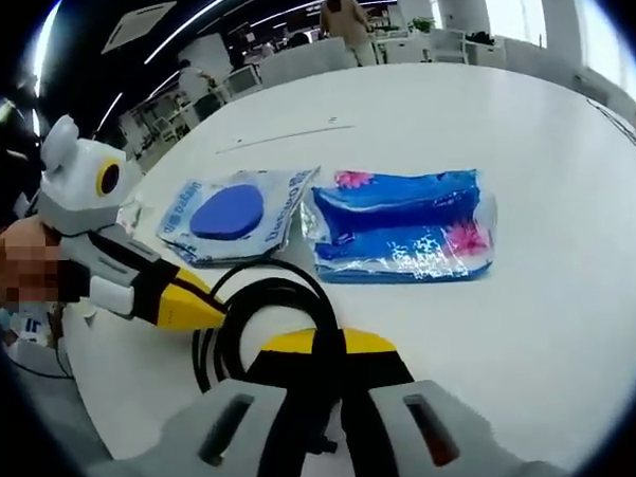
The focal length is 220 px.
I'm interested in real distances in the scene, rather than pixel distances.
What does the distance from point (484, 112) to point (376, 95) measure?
222 mm

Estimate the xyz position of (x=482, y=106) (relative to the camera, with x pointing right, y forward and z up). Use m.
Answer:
(0.291, 0.263, 0.233)

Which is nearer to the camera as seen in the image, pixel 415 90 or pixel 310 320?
pixel 310 320

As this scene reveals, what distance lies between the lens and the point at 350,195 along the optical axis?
166 millimetres

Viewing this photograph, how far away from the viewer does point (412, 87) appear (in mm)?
379

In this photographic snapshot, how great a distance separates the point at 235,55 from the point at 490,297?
3.246 m

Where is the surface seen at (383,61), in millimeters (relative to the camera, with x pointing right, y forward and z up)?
(777, 1972, 2121)

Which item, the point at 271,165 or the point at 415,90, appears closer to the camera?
the point at 271,165

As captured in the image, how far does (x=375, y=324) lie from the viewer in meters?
0.129

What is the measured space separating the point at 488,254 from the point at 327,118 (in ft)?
1.092

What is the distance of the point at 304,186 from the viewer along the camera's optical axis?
195 millimetres

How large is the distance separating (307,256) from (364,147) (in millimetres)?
163

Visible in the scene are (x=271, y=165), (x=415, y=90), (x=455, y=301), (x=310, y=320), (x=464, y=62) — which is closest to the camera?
(x=455, y=301)

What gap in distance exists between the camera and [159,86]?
10.504 ft

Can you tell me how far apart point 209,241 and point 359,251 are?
0.161 m

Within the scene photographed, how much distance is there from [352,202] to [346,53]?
0.999 metres

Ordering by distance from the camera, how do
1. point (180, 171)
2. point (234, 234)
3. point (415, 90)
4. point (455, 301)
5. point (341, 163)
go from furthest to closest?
point (180, 171) > point (415, 90) > point (341, 163) > point (234, 234) > point (455, 301)

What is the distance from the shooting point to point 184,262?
0.221 metres

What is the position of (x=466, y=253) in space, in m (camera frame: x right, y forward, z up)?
(0.101, 0.128, -0.011)

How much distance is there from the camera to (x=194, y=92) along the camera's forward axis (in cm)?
258.9

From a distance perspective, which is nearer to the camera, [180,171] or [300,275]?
[300,275]

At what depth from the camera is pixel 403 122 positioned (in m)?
0.275

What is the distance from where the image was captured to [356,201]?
0.161 metres
